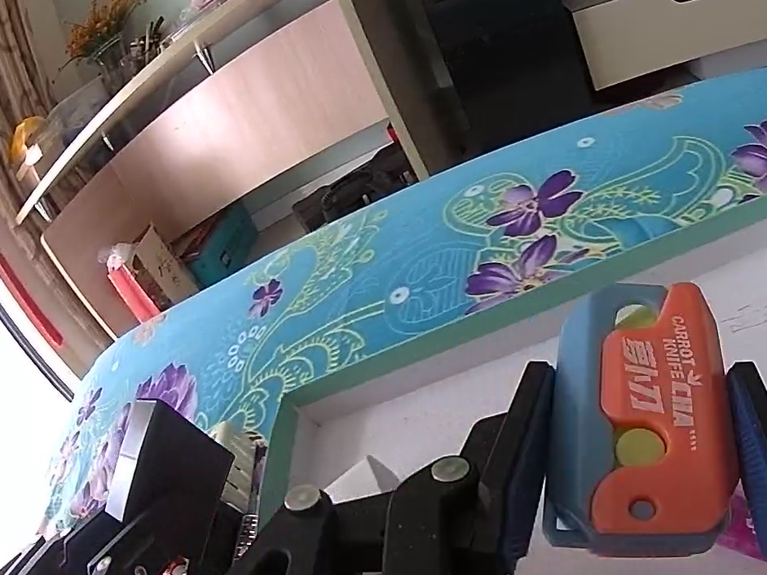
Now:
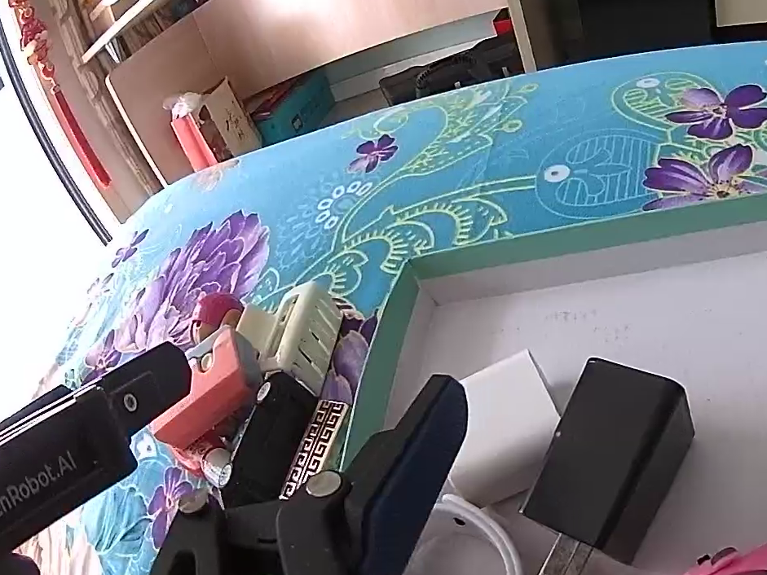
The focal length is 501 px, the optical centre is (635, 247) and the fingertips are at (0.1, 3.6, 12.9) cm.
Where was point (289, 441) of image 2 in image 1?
[226, 551]
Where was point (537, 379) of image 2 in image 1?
[372, 477]
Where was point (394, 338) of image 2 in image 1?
[283, 459]
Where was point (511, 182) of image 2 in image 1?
[366, 310]
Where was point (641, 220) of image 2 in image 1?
[458, 325]
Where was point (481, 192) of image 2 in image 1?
[344, 322]
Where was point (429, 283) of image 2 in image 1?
[306, 408]
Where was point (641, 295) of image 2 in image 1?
[460, 393]
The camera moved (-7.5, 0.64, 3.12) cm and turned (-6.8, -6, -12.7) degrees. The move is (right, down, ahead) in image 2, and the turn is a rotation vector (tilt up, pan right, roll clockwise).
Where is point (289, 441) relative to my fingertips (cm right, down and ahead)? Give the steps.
In image 1: (226, 551)
Lens distortion: too large to triangulate
Estimated depth ≈ 16.6 cm
Right of the camera ≈ -15.0 cm
Down from the camera ≈ 8.4 cm
Offset = (right, down, depth) - fingertips = (-15.0, 8.4, 16.6) - (0.1, 3.6, 12.9) = (-15.1, 4.8, 3.7) cm
Between the fingers? no
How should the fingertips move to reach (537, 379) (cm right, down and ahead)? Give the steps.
In image 1: (372, 477)
Lens distortion: too large to triangulate
Estimated depth ≈ 15.7 cm
Right of the camera ≈ -3.2 cm
Down from the camera ≈ 4.3 cm
Offset = (right, down, depth) - fingertips = (-3.2, 4.3, 15.7) - (0.1, 3.6, 12.9) = (-3.3, 0.7, 2.8) cm
Between the fingers? no
